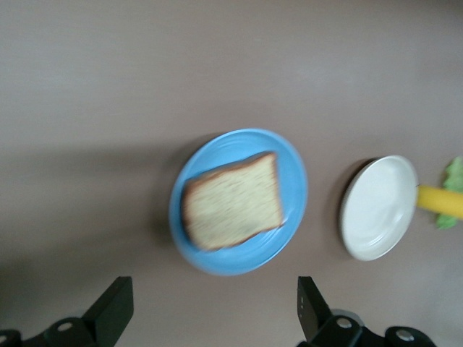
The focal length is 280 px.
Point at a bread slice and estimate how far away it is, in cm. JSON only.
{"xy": [230, 204], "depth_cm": 35.5}
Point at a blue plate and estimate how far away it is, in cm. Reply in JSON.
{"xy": [235, 146], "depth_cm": 36.7}
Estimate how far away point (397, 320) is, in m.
0.677
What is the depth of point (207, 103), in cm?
34.4
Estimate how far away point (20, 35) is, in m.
0.250
